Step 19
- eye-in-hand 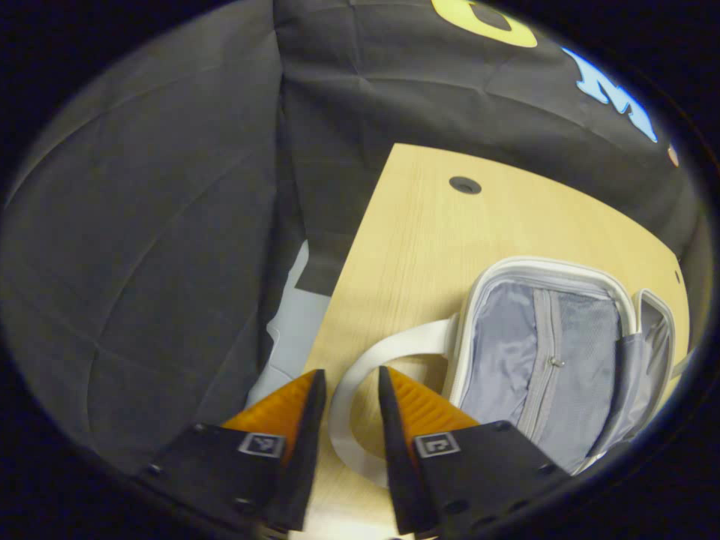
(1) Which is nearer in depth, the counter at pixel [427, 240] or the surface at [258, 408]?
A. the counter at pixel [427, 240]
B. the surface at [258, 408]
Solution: B. the surface at [258, 408]
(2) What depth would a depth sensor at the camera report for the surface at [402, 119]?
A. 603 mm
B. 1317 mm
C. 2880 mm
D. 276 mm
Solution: A. 603 mm
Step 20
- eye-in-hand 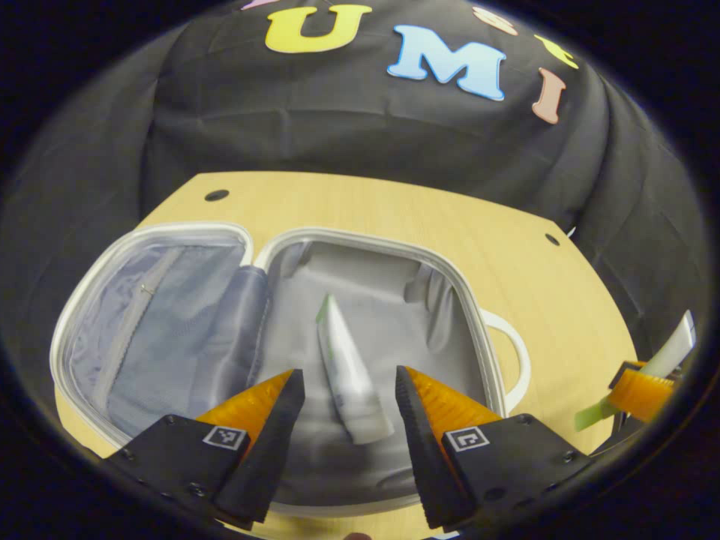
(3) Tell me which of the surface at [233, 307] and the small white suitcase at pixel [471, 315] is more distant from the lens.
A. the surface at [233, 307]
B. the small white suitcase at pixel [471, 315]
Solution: B. the small white suitcase at pixel [471, 315]
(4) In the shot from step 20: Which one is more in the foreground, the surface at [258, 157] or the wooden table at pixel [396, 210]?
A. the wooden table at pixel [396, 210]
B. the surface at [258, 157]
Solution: A. the wooden table at pixel [396, 210]
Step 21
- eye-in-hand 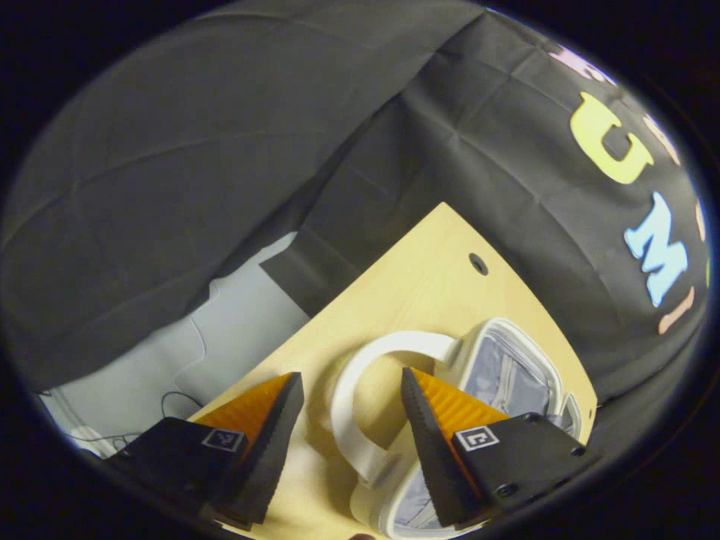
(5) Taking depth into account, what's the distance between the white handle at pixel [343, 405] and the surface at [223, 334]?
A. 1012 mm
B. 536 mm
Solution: A. 1012 mm
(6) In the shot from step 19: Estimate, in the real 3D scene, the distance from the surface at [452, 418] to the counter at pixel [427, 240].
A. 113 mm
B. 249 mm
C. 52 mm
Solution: B. 249 mm
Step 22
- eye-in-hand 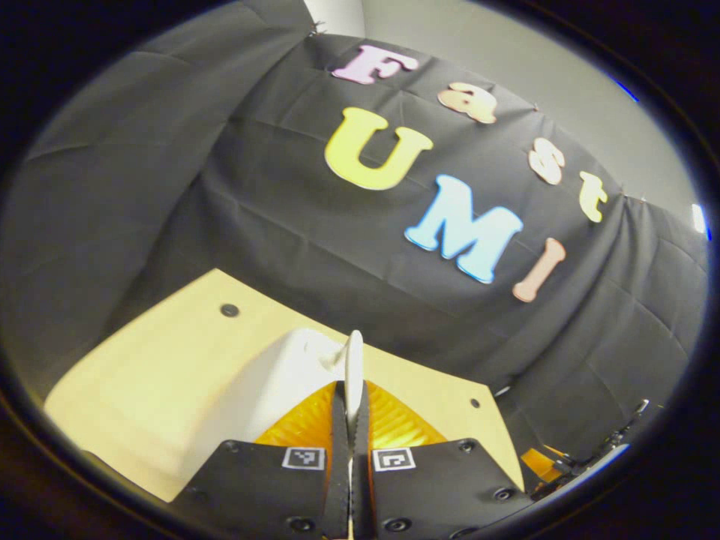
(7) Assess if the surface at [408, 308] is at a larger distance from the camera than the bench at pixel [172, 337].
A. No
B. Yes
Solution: B. Yes
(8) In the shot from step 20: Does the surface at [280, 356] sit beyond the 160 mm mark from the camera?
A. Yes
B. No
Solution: A. Yes
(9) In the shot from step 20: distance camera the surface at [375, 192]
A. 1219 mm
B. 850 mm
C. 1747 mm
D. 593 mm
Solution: D. 593 mm
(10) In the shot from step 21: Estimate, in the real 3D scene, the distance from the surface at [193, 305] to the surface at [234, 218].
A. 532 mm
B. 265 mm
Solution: A. 532 mm
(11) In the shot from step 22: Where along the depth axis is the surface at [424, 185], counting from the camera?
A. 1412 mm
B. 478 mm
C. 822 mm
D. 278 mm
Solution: C. 822 mm
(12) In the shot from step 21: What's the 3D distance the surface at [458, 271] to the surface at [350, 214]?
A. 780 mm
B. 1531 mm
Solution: A. 780 mm
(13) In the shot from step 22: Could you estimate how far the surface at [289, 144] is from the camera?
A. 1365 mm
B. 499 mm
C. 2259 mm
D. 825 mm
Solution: D. 825 mm
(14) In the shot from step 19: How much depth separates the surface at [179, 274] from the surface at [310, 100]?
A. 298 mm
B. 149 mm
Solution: B. 149 mm
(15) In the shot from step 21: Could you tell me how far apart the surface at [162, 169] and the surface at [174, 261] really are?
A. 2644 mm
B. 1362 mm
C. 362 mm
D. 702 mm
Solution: C. 362 mm
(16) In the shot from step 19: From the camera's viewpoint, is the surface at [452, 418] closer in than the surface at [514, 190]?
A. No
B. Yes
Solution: B. Yes
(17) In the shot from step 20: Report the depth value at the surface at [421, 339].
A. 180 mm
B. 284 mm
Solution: B. 284 mm
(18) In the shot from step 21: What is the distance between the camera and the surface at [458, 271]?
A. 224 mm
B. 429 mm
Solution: B. 429 mm
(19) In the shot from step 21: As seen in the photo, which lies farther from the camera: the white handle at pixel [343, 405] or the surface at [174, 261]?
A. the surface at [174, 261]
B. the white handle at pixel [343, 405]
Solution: A. the surface at [174, 261]
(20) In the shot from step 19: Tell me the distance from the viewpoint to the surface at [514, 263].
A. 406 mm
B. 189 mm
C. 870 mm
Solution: B. 189 mm
